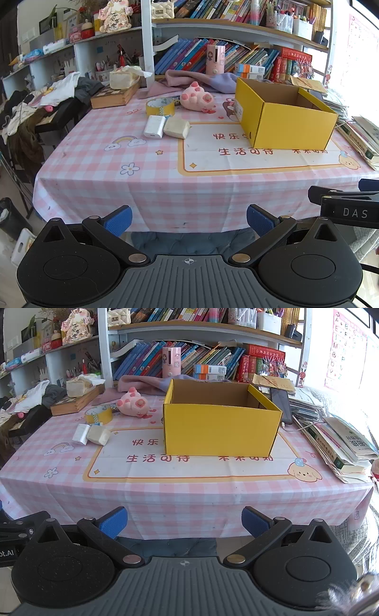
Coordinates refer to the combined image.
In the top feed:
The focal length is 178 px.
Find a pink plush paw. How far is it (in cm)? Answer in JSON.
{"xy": [196, 97], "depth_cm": 50.8}
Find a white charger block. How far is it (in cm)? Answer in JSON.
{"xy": [154, 126], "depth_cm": 40.8}
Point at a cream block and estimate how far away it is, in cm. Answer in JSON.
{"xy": [177, 127], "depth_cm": 40.7}
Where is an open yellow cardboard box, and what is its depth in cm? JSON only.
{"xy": [291, 123], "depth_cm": 35.0}
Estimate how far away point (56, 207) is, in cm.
39.0
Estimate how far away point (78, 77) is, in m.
0.638
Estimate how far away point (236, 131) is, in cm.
45.8
